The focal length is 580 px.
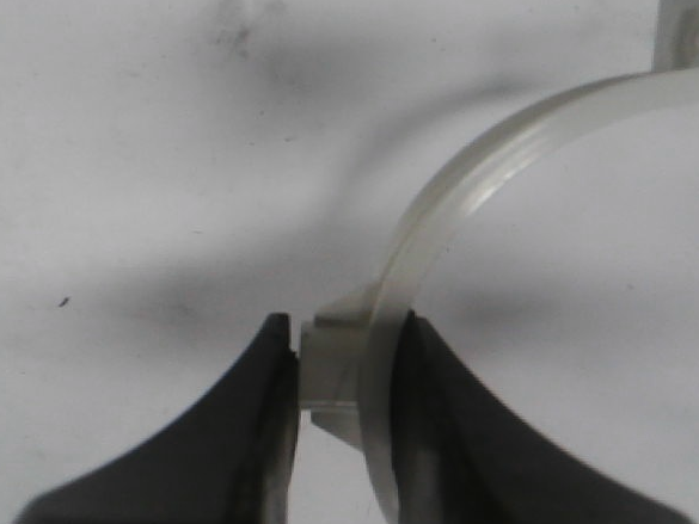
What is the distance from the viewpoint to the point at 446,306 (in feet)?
0.62

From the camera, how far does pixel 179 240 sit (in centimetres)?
17.5

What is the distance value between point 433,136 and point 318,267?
54mm

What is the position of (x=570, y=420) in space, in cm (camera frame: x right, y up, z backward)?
(7.5, -5.3, -20.2)

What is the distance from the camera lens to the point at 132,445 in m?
0.19

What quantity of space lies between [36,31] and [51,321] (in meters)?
0.08

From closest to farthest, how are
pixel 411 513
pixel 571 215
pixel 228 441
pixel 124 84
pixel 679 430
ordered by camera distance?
1. pixel 228 441
2. pixel 411 513
3. pixel 124 84
4. pixel 571 215
5. pixel 679 430

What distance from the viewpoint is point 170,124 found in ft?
0.55

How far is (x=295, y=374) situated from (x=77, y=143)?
9.9 cm

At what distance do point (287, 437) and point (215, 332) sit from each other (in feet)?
0.26

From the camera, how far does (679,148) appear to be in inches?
7.43

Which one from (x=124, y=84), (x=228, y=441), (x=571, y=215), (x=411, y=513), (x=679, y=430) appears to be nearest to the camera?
(x=228, y=441)

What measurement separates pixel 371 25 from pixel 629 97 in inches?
3.33

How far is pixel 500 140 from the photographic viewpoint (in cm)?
11.2

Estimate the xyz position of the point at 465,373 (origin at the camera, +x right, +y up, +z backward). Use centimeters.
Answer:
(1.9, -1.8, -9.8)

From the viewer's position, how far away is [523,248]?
189mm

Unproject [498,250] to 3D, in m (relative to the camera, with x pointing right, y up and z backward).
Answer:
(0.048, 0.004, -0.188)

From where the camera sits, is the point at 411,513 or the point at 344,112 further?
the point at 344,112

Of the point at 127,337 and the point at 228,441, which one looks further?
the point at 127,337

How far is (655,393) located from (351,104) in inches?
5.60

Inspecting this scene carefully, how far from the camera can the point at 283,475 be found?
0.10 metres

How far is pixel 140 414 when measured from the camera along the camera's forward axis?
0.18 m

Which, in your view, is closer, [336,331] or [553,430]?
[336,331]
